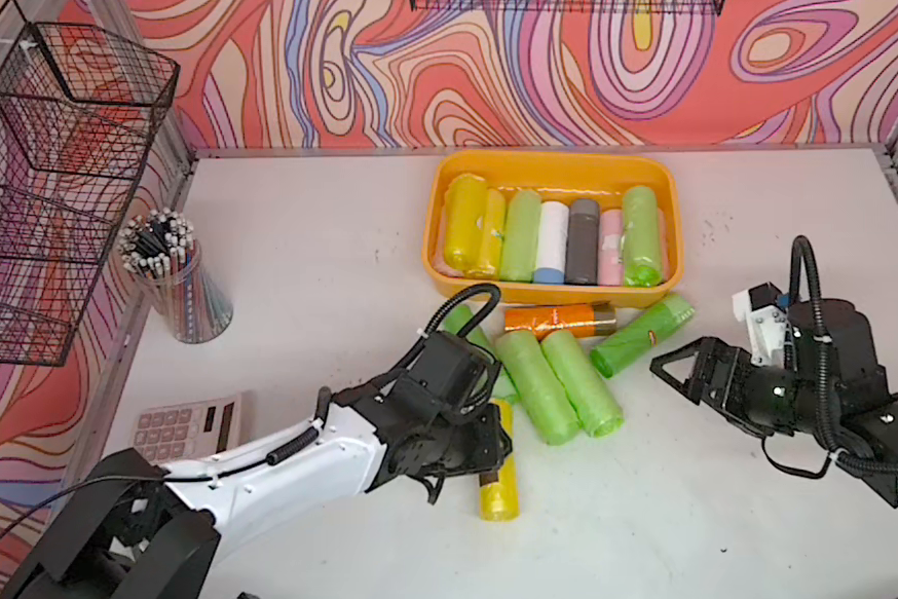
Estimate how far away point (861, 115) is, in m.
1.224
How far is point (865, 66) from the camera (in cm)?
114.9
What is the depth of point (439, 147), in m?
1.249
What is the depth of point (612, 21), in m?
1.091
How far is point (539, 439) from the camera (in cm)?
90.1
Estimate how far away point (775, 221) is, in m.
1.143
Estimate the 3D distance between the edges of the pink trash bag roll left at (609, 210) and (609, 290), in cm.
12.2
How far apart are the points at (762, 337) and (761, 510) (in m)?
0.234
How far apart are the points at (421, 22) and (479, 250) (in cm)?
34.3
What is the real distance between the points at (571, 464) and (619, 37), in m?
0.609
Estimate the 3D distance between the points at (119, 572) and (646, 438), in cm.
61.1
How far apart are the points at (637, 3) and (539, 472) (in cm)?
64.9
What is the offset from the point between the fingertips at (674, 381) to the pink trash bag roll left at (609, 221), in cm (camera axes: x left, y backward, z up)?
3.9, -24.4, 17.7
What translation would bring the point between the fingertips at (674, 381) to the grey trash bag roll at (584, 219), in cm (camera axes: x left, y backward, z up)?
7.4, -26.1, 18.0
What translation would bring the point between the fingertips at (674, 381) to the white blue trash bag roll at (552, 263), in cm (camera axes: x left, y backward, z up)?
12.3, -20.1, 11.9
